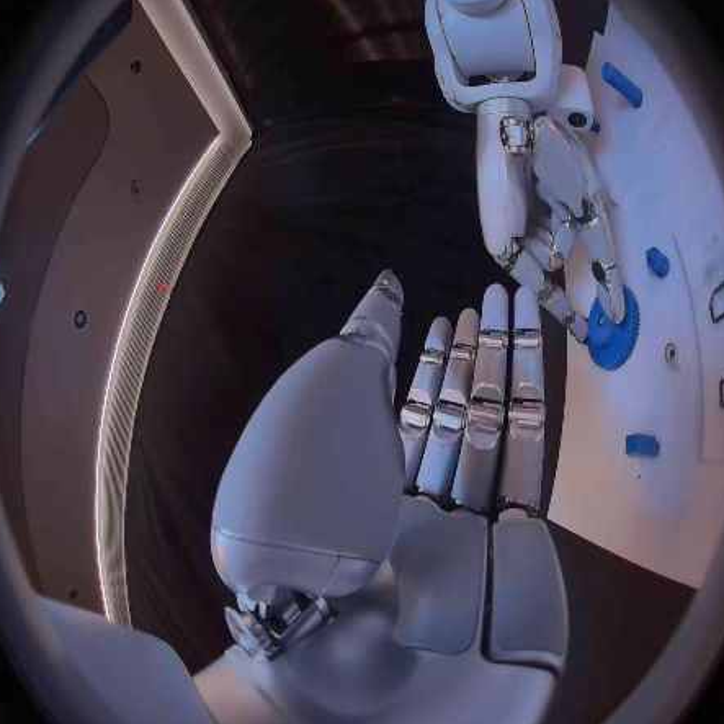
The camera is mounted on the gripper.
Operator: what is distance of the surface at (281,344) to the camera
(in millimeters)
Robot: 685 millimeters or so.
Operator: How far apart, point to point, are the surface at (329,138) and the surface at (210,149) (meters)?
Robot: About 0.787 meters apart.
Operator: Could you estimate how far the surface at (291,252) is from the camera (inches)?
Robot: I'd say 30.2 inches.
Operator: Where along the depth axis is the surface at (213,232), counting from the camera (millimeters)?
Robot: Estimated at 976 millimeters.
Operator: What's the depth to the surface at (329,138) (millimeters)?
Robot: Around 919 millimeters.
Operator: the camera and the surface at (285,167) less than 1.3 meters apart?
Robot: Yep
